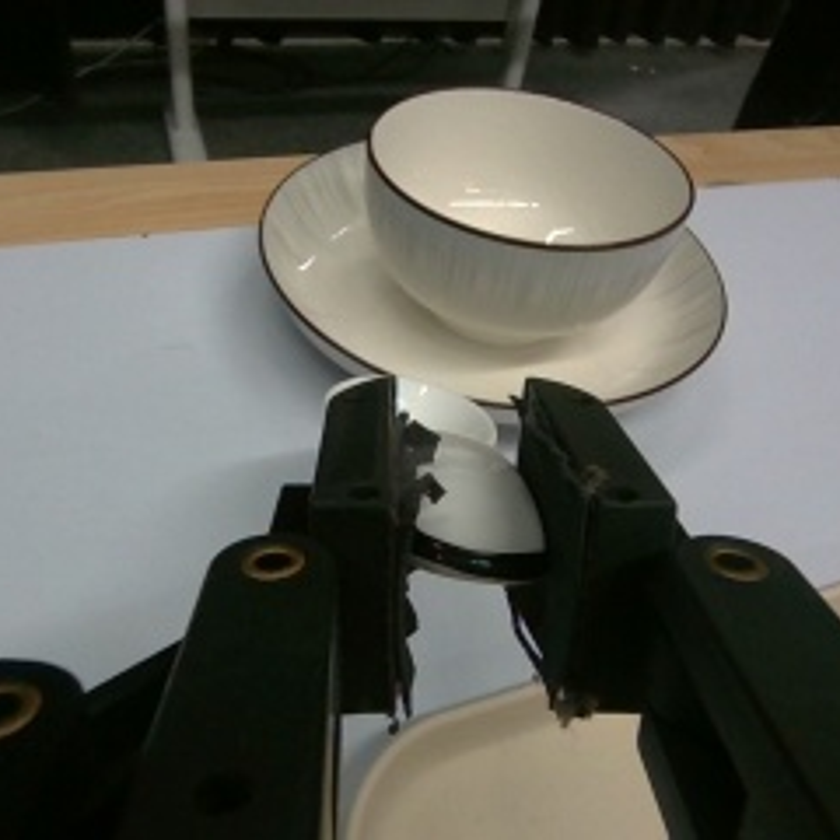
[request] check: width of the bowl near (x=530, y=201) < 70 mm?
A. Yes
B. No
[reply] B
[request] How far from the saucer near (x=358, y=320) is the bowl near (x=530, y=201)?
A. 88 mm
B. 156 mm
C. 276 mm
[reply] A
[request] How far does the camera sit from the bowl near (x=530, y=201)?
A. 311 mm
B. 648 mm
C. 1347 mm
D. 2801 mm
[reply] A
